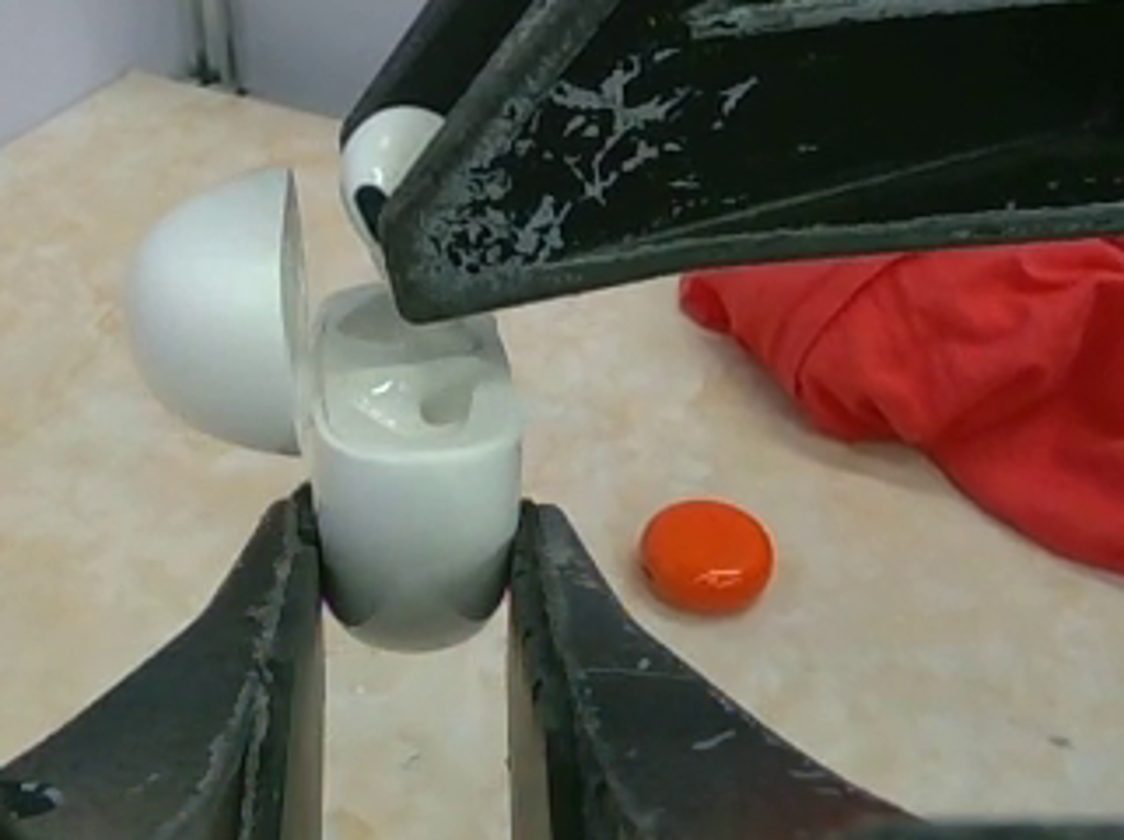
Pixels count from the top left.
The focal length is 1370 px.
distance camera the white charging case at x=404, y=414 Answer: The z-distance from the camera to the white charging case at x=404, y=414 is 13.0 cm.
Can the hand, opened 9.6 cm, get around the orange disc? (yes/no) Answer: yes
